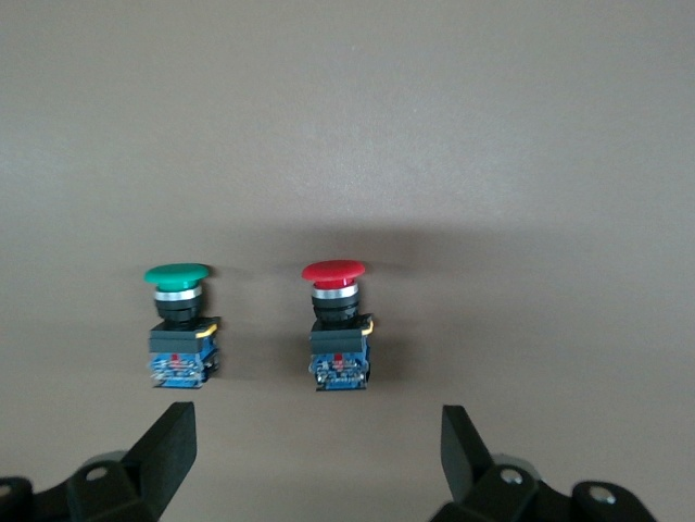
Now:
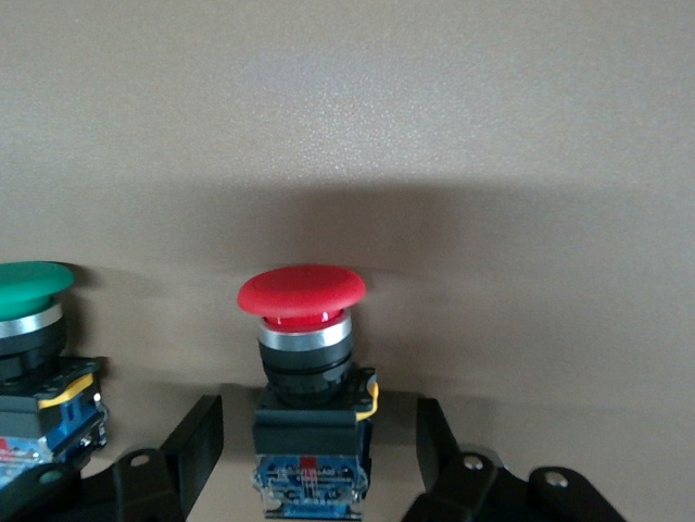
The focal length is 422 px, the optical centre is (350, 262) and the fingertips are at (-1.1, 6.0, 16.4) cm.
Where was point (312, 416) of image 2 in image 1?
[339, 333]
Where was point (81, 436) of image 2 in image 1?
[208, 360]
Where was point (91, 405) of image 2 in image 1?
[212, 344]
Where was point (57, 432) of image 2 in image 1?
[202, 353]
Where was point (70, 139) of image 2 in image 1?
[203, 197]
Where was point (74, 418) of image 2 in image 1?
[207, 348]
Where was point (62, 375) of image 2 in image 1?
[202, 324]
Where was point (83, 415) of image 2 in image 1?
[210, 348]
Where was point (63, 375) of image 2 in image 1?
[202, 324]
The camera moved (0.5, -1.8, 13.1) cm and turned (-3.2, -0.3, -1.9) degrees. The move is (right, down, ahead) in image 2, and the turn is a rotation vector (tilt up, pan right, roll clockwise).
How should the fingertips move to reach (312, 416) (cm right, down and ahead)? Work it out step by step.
In image 1: (339, 333)
Lens distortion: small
Corrected for the turn = (339, 333) rotated by (3.2, 0.3, 1.9) degrees = (339, 309)
Parallax in y = 309 − 416 = -107 px
Pixels from centre = 309 − 262 = 47 px
Depth = (focal length × move down − pixels from centre × move ahead) ÷ parallax = (422 × (-1.8) − 47 × 13.1) ÷ (-107) = (-759.6 − 615.7) ÷ (-107) = -1375.3 ÷ (-107) = 12.9 cm
Right of the camera = (x − centre x) × depth ÷ focal length = (312 − 350) × 12.9 ÷ 422 = -1.2 cm
Down from the camera = (y − centre y) × depth ÷ focal length = (416 − 262) × 12.9 ÷ 422 = 4.7 cm
Offset = (right, down, depth) − fingertips = (-1.2, 4.7, 12.9) − (-1.1, 6.0, 16.4) = (-0.1, -1.3, -3.5) cm
If I closed now, would that point be between the fingertips? maybe
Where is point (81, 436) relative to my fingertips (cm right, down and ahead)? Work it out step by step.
In image 1: (208, 360)
Lens distortion: small
Corrected for the turn = (208, 360) rotated by (3.2, 0.3, 1.9) degrees = (209, 331)
Parallax in x = 209 − 81 = 128 px
Pixels from centre = 209 − 350 = -141 px
Depth = (focal length × move right − pixels from centre × move ahead) ÷ parallax = (422 × 0.5 − (-141) × 13.1) ÷ 128 = (211 − (-1847.1)) ÷ 128 = 2058.1 ÷ 128 = 16.1 cm
Right of the camera ≈ -10.4 cm
Down from the camera ≈ 6.7 cm
Offset = (right, down, depth) − fingertips = (-10.4, 6.7, 16.1) − (-1.1, 6.0, 16.4) = (-9.3, 0.7, -0.3) cm
If I closed now, would that point be between the fingertips? no
